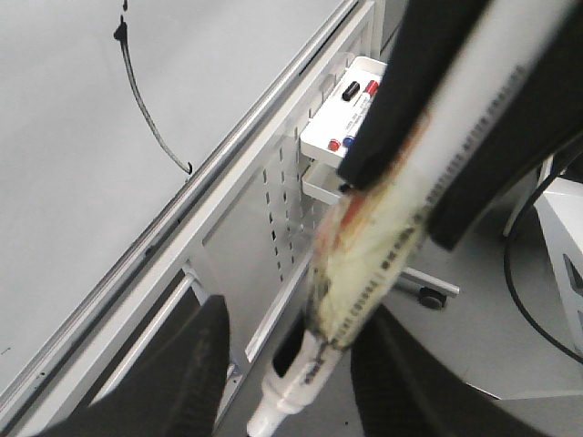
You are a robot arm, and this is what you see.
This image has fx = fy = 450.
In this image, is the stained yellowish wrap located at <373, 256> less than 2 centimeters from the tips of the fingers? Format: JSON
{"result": false}
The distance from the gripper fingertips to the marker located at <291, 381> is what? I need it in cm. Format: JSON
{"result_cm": 1.3}
